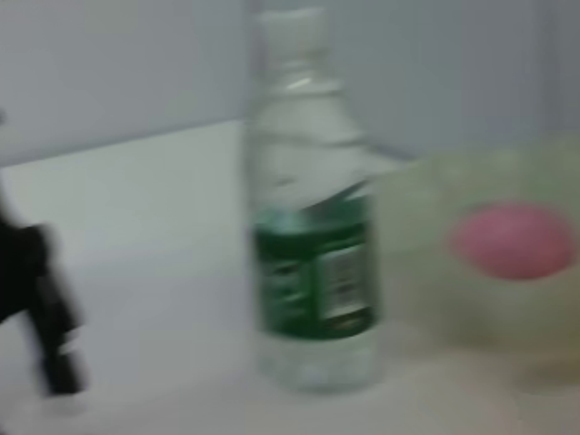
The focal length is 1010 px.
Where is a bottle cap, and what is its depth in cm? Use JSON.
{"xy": [294, 34], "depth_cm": 43.8}
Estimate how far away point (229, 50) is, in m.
0.993
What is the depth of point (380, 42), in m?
0.818
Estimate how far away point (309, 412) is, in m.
0.459
